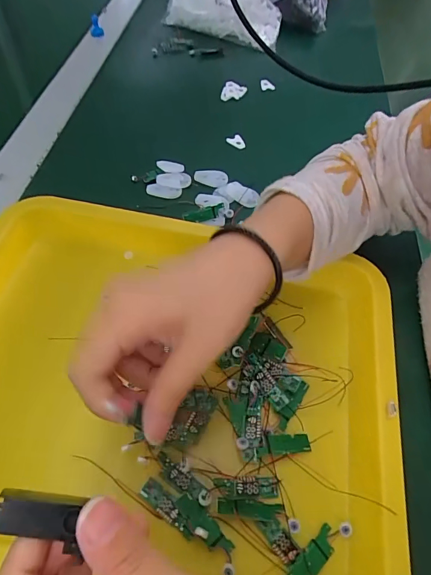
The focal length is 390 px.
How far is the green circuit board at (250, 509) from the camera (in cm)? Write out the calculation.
Opposite edges: (217, 503), (283, 513)
Physical size ≈ 4.1 cm
Size in the image = √((283 − 217)² + (513 − 503)²) = 67 px
Distance = focal length × physical size / size in the image = 390 × 4.1 / 67 = 23.9 cm
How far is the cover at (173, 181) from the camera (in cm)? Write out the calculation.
Opposite edges: (155, 180), (191, 180)
Physical size ≈ 3.8 cm
Size in the image = 191 − 155 = 36 px
Distance = focal length × physical size / size in the image = 390 × 3.8 / 36 = 41.2 cm
